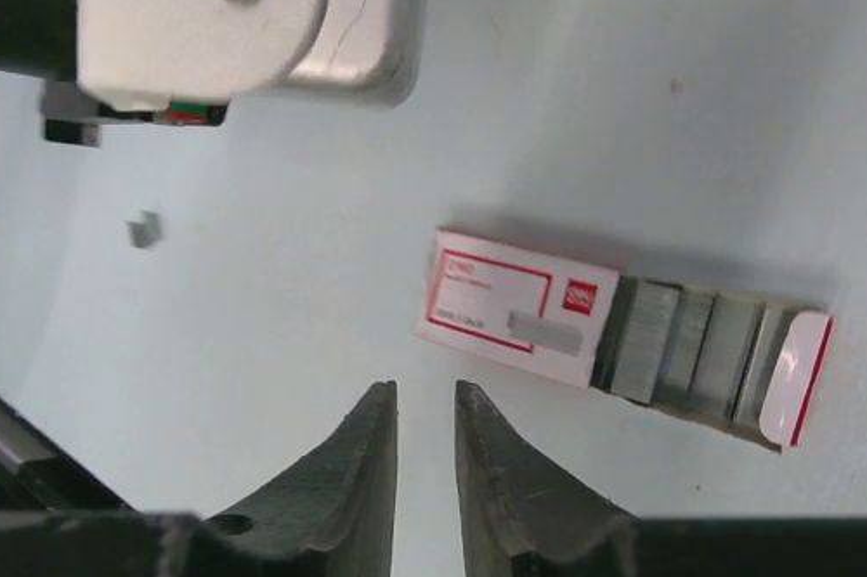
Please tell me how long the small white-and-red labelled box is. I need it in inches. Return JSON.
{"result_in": 4.8}

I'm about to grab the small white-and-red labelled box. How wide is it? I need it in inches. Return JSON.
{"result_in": 1.4}

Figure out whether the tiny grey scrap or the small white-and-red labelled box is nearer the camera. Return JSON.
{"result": "small white-and-red labelled box"}

